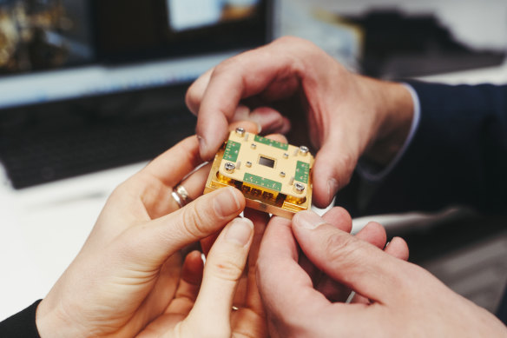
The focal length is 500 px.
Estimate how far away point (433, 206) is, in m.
0.34
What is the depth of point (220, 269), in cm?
20.8
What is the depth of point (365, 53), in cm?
45.0
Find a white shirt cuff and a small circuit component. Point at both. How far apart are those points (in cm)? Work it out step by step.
White shirt cuff: pixel (394, 162), depth ≈ 34.1 cm
Small circuit component: pixel (264, 173), depth ≈ 23.0 cm
Gap in the image plane ≈ 9.1 cm
Depth gap = 34.1 - 23.0 = 11.1 cm
Distance = √(gap in the image plane² + depth gap²) = √(9.1² + 11.1²) = 14.4 cm
